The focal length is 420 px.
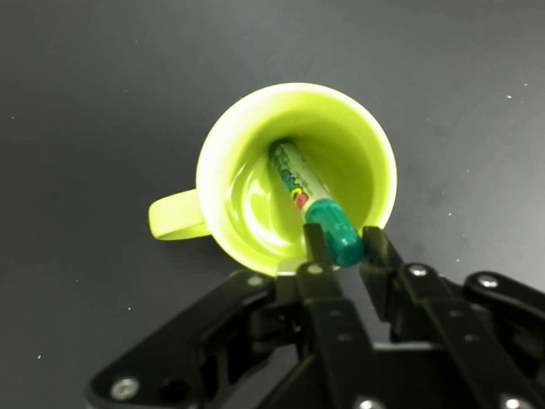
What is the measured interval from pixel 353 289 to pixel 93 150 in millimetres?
200

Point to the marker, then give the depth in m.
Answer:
(334,221), 0.172 m

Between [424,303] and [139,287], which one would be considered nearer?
[424,303]

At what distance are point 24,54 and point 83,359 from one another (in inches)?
8.68

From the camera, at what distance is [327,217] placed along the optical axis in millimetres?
176

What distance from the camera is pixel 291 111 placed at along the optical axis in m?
0.200

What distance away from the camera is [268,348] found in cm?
12.2

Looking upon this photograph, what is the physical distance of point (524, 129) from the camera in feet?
0.874

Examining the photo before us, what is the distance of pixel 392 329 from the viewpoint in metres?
0.136

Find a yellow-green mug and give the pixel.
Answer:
(213,171)

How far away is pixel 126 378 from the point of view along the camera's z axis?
0.084 meters

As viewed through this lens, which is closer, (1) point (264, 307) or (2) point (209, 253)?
(1) point (264, 307)

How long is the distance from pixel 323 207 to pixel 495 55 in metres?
0.181

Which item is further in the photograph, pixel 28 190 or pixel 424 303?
pixel 28 190

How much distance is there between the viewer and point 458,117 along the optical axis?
0.271 meters

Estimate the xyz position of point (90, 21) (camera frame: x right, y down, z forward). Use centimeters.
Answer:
(-13.1, -13.2, 30.0)

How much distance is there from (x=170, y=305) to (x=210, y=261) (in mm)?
40

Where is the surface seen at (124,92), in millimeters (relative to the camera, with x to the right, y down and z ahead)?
(-104, -79, 293)

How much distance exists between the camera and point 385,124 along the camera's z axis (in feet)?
0.901
